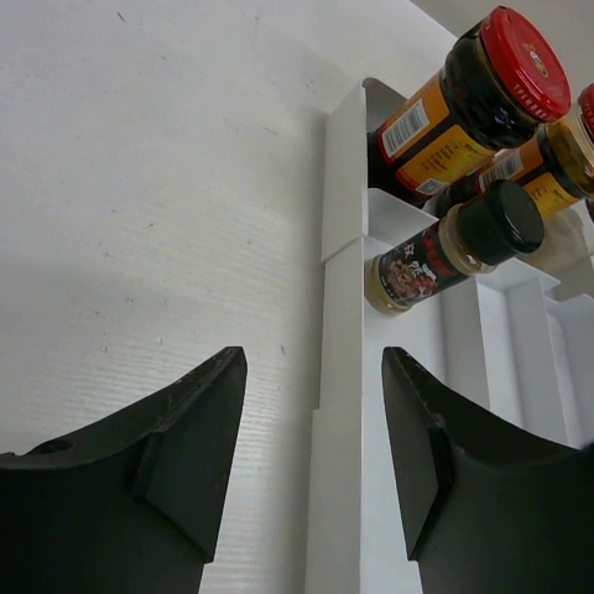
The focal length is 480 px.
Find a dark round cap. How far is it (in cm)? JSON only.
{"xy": [500, 225], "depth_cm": 22.8}
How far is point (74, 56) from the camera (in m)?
0.25
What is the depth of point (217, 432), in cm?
11.7
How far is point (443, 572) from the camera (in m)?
0.08
